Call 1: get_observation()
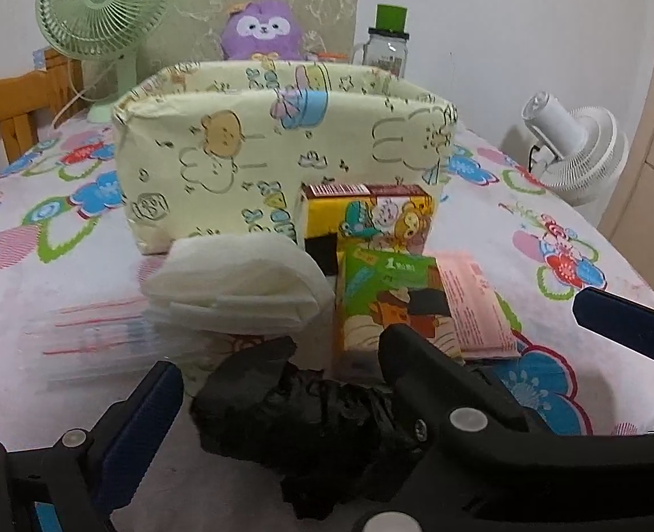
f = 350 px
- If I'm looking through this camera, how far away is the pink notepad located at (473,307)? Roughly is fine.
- 0.18 m.
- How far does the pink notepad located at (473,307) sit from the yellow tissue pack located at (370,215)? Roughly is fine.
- 0.08 m.
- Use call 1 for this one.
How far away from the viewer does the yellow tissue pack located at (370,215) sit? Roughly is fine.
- 0.18 m.
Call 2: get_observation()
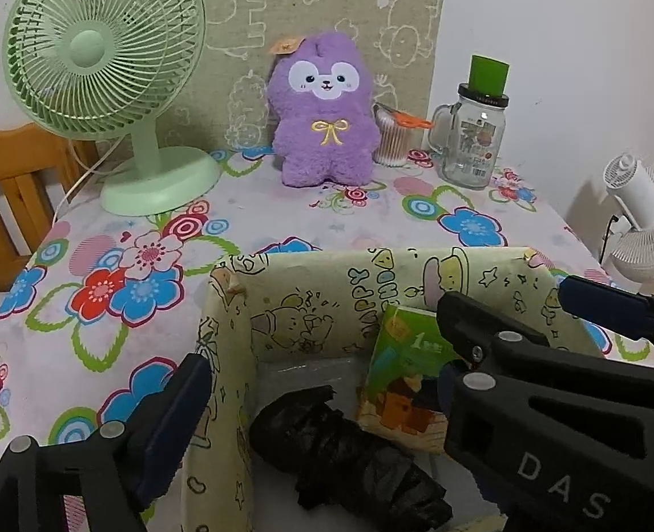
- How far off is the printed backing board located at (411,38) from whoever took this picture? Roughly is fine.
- 0.44 m.
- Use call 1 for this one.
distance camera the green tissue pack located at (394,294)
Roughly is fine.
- 0.16 m.
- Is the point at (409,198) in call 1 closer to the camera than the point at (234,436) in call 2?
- No.
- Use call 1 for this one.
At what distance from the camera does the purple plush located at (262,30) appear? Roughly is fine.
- 0.48 m.
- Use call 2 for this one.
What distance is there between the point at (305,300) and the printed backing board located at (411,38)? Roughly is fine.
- 0.47 m.
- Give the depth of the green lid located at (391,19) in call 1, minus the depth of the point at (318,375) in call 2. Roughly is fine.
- 0.25 m.
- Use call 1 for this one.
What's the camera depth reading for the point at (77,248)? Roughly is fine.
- 0.20 m.
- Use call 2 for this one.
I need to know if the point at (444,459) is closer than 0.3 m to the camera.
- Yes.
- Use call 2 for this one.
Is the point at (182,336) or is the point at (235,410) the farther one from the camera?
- The point at (182,336).
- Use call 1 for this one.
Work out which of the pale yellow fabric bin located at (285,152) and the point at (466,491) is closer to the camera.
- The point at (466,491).
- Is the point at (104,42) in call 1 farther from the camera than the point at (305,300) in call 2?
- Yes.
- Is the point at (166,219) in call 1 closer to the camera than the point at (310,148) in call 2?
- Yes.
